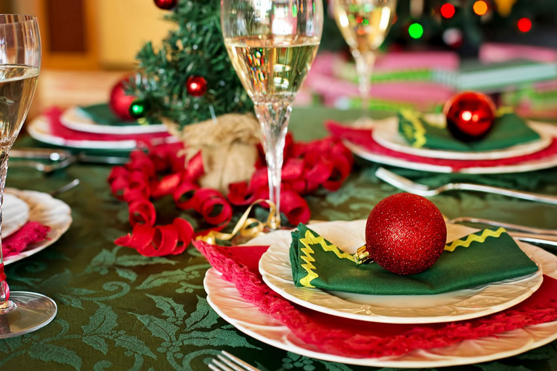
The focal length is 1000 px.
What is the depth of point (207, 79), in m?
0.993
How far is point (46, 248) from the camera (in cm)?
85.7
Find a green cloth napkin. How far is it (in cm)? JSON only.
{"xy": [435, 279], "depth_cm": 72.8}
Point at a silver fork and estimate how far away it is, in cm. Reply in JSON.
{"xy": [471, 187], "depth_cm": 101.5}
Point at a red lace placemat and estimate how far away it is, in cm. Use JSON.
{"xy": [384, 333], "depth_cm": 67.2}
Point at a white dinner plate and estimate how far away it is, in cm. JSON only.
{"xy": [392, 303], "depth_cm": 70.2}
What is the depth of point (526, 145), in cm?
111.9
